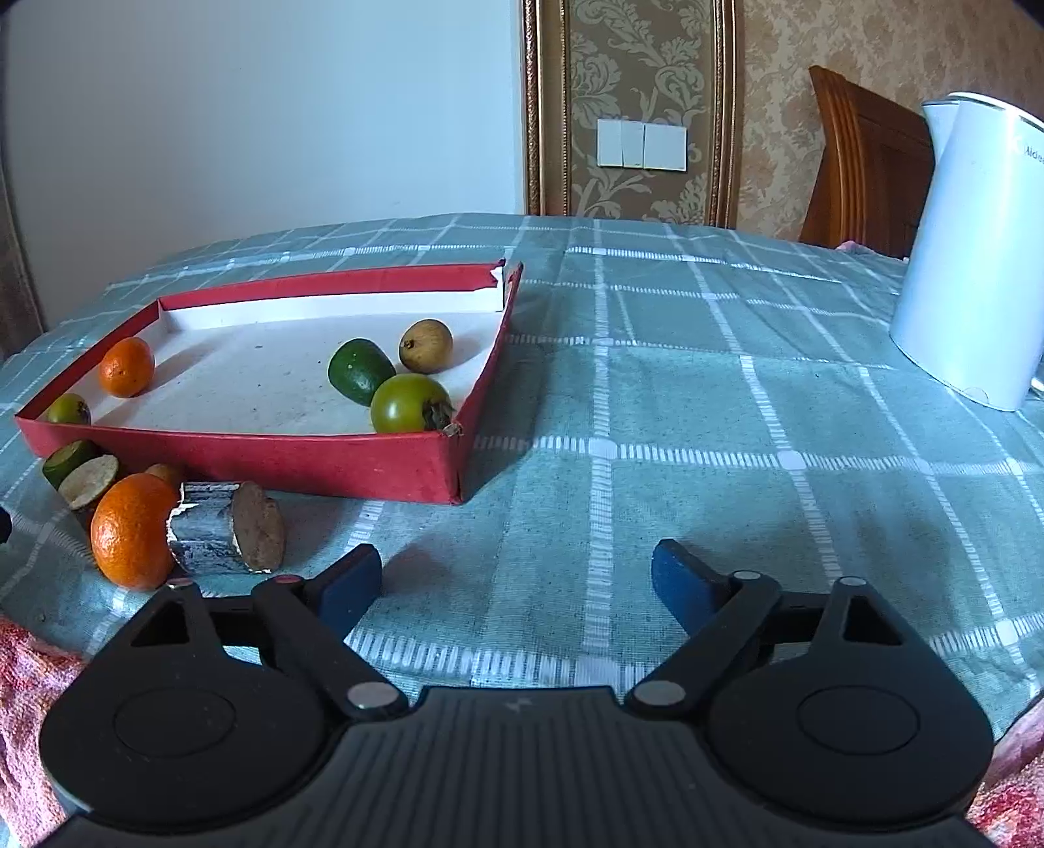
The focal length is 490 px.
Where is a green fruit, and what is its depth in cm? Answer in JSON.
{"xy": [360, 366], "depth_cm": 22.7}
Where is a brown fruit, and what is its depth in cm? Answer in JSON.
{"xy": [425, 348], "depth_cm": 25.0}
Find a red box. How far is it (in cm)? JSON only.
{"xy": [201, 334], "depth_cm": 33.5}
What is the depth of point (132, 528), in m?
0.126
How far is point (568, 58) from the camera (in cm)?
64.1
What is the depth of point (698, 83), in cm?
68.1
